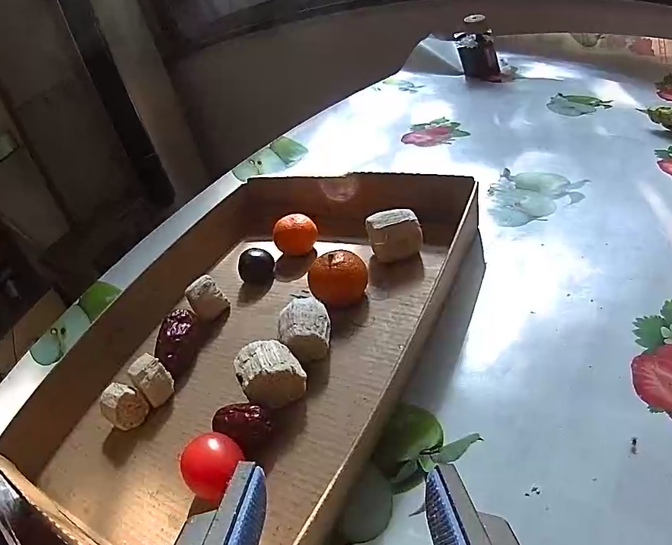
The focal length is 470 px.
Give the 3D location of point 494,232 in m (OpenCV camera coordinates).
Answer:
(0.108, -0.030, 0.309)

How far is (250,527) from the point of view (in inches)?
3.54

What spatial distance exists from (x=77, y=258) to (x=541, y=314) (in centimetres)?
148.9

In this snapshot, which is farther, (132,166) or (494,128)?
(132,166)

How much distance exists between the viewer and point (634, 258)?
253 millimetres

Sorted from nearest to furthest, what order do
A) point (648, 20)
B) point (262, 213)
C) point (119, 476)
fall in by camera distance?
point (119, 476), point (262, 213), point (648, 20)

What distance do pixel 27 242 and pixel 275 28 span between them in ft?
4.270

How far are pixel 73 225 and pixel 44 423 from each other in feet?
6.053

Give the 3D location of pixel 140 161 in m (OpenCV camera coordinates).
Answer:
(-0.817, -0.494, 1.824)

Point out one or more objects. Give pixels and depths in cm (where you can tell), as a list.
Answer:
- red tomato [211,465]: 17.9 cm
- cardboard tray [449,255]
- dark plum [256,266]: 31.5 cm

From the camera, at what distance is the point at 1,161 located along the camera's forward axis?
1.507 metres

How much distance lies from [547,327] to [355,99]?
452 mm

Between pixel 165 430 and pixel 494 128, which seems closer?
pixel 165 430

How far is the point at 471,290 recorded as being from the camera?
26.7 cm

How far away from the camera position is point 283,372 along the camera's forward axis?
0.213 metres

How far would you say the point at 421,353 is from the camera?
0.765ft

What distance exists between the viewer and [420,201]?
32.5 centimetres

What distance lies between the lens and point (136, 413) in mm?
236
